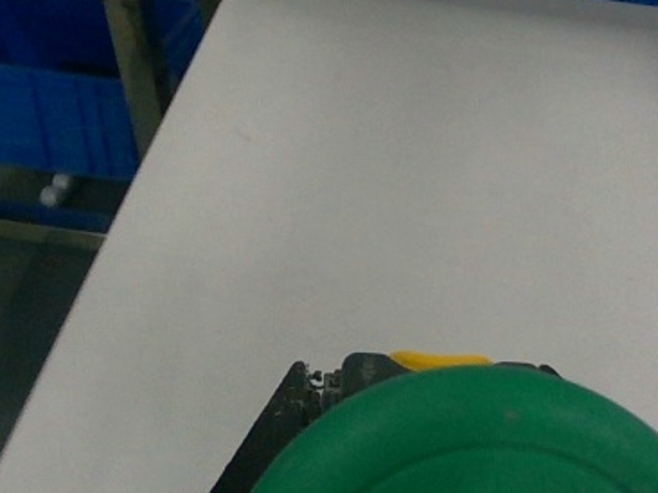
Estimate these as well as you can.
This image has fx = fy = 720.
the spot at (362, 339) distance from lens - 33.7 cm
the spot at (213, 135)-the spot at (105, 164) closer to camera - The spot at (213, 135)
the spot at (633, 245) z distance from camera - 37.9 cm
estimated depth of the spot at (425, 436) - 7.1 cm
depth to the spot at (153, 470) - 29.4 cm
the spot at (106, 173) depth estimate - 108.1 cm
